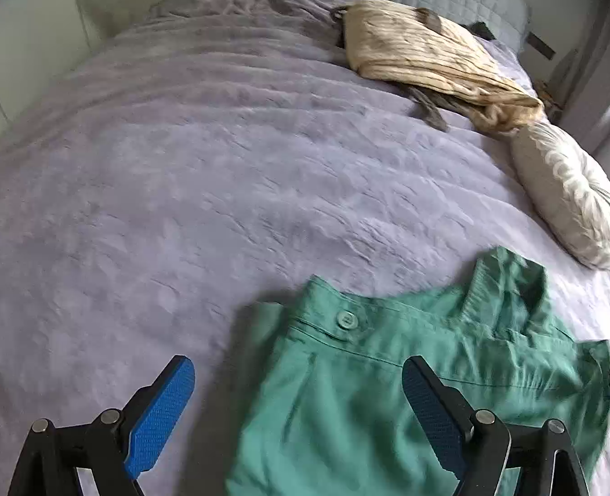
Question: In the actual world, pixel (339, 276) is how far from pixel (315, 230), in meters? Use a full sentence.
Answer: As the crow flies, pixel (339, 276) to pixel (315, 230) is 0.052m.

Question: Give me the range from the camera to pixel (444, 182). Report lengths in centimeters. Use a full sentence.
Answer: Pixel (444, 182) appears at a camera distance of 33.8cm.

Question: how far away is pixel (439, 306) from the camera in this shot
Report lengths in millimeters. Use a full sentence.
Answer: Looking through the camera, pixel (439, 306) is about 245mm away.

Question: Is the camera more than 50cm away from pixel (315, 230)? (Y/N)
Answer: N

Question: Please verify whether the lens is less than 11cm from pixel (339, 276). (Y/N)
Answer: N

